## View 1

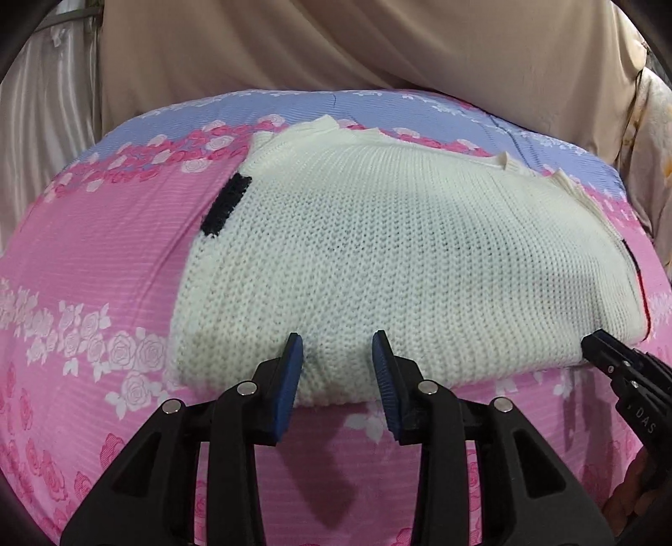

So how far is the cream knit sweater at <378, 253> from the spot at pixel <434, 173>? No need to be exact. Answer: around 4 inches
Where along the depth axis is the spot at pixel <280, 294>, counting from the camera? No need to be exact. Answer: around 5 inches
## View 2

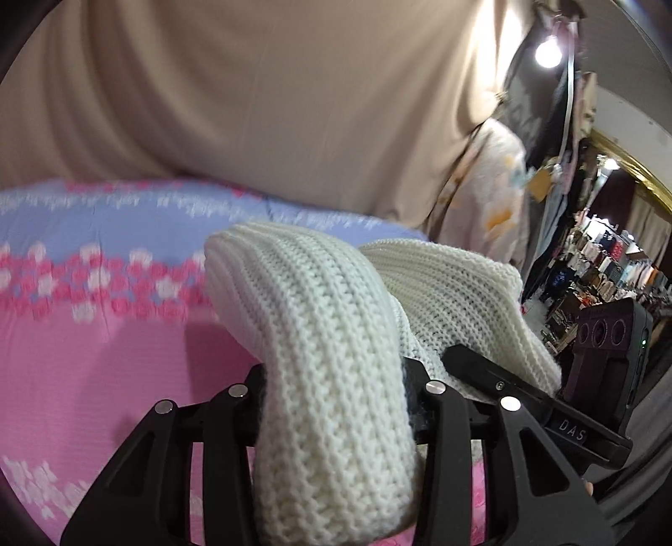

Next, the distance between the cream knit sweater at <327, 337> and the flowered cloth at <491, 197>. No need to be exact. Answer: around 31 inches
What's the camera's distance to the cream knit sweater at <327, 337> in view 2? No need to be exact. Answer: around 3 inches
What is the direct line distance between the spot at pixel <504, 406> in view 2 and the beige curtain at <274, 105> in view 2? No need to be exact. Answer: around 21 inches
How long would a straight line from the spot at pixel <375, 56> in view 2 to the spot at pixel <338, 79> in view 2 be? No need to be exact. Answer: around 4 inches
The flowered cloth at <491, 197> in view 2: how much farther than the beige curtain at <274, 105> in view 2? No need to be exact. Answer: around 9 inches
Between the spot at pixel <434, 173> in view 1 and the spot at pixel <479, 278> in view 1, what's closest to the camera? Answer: the spot at pixel <479, 278> in view 1
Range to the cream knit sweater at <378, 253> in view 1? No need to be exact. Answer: around 5 inches
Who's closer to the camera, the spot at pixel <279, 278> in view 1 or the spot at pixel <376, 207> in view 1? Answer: the spot at pixel <279, 278> in view 1
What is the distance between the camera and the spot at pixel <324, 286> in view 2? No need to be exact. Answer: around 4 inches
